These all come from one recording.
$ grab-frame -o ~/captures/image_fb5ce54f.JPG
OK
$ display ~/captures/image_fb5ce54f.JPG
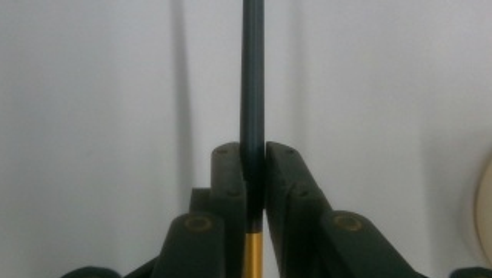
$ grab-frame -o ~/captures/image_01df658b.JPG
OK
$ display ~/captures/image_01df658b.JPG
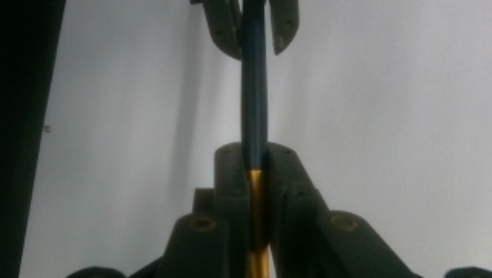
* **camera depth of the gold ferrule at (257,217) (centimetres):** 9
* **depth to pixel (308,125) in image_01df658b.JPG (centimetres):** 17
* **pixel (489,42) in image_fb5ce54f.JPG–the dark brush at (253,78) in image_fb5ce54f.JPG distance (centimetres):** 18
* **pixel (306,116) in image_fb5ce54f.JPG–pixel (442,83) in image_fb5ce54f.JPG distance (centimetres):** 8
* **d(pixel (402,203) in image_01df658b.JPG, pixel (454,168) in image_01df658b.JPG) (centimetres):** 3
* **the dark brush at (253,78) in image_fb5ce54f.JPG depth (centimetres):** 9
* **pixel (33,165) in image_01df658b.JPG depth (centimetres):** 14
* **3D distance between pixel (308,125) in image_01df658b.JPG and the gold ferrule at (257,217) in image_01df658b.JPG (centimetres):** 8
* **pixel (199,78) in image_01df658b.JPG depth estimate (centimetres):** 16
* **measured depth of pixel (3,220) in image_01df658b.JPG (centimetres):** 14
